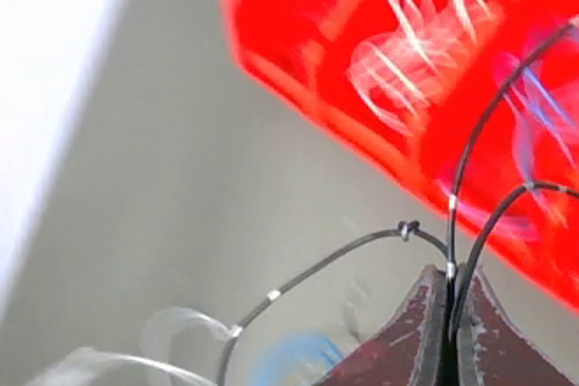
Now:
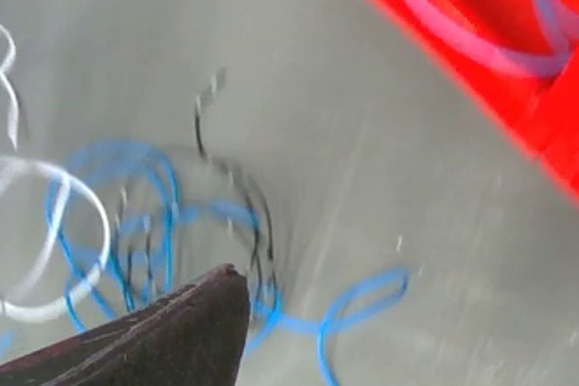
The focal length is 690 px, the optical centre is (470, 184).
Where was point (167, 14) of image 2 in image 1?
[316, 248]
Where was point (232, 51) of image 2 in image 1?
[358, 263]
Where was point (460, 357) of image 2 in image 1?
out of view
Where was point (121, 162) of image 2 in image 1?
[293, 346]
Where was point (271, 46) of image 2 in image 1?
[381, 256]
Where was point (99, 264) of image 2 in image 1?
out of view
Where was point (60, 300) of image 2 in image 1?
out of view
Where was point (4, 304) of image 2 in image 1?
out of view
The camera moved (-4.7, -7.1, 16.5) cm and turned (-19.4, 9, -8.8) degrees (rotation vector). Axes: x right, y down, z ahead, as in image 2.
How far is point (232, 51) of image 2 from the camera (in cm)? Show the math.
In image 1: (358, 263)
Lens distortion: small
Corrected for the turn = (358, 263) rotated by (19.4, -9, 8.8) degrees = (245, -3)
Shift in y = -3 − 51 = -54 px
Pixels from centre = -3 − 184 = -187 px
Depth = (focal length × move down − pixels from centre × move ahead) ÷ shift = (690 × (-7.1) − (-187) × 16.5) ÷ (-54) = (-4899 − (-3085.5)) ÷ (-54) = -1813.5 ÷ (-54) = 33.6 cm
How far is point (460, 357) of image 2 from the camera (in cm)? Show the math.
In image 1: out of view, so can't triangulate
Estimated depth ≈ 31.0 cm
